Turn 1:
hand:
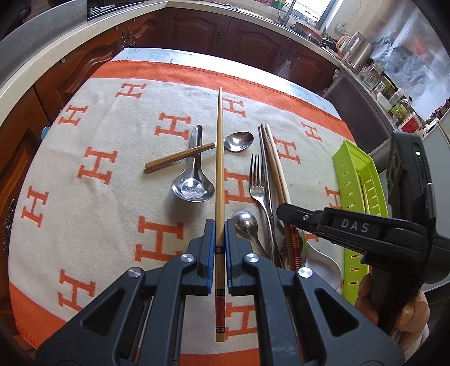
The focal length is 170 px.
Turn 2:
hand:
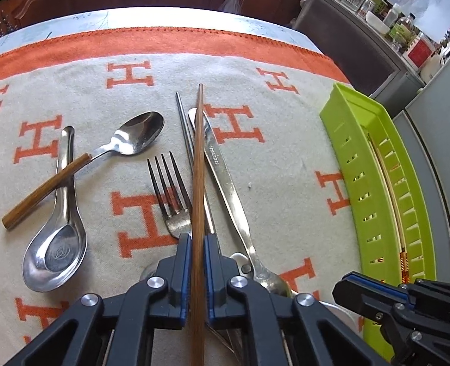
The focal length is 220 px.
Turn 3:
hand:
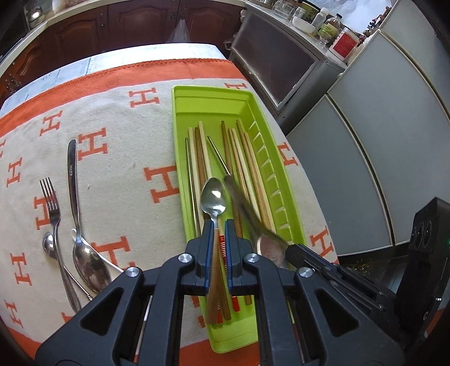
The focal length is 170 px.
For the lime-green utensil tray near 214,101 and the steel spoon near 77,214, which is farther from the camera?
the lime-green utensil tray

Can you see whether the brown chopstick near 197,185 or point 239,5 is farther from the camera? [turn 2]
point 239,5

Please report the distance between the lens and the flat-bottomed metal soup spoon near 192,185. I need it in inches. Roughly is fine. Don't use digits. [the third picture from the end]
seven inches

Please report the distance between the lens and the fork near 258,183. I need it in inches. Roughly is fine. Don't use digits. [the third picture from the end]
eight inches

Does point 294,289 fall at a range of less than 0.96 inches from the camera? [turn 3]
no

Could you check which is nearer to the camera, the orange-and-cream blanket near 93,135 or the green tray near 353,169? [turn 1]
the orange-and-cream blanket

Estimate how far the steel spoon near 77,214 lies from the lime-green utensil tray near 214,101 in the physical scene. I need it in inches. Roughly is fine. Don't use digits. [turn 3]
nine inches

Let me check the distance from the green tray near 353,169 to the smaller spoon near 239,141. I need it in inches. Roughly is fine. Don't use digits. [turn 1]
eight inches

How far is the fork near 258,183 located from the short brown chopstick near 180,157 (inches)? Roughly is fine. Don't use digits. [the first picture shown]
four inches

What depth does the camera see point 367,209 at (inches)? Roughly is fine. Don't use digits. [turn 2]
seven inches

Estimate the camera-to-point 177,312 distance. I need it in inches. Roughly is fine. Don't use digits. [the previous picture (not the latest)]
three inches

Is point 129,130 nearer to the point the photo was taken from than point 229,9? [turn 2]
yes

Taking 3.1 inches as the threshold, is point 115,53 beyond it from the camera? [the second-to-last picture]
yes

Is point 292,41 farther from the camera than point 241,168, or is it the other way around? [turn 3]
point 292,41

